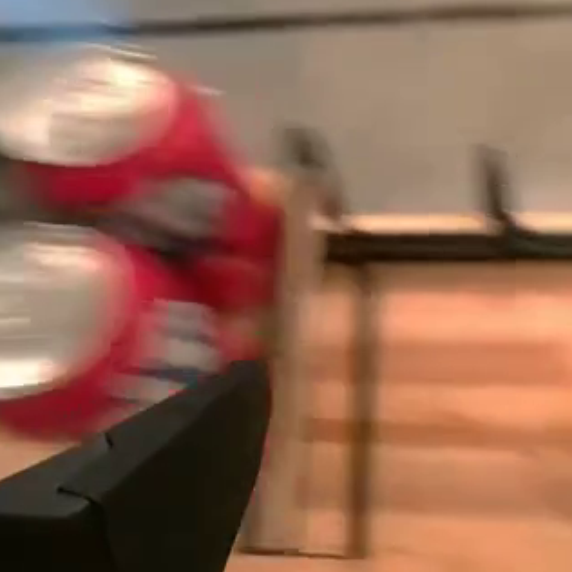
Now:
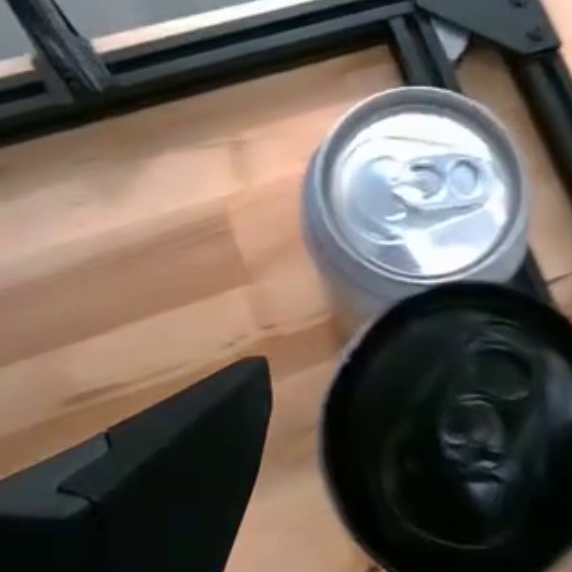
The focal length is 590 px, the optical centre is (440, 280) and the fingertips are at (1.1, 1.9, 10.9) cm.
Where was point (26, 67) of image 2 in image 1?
[480, 226]
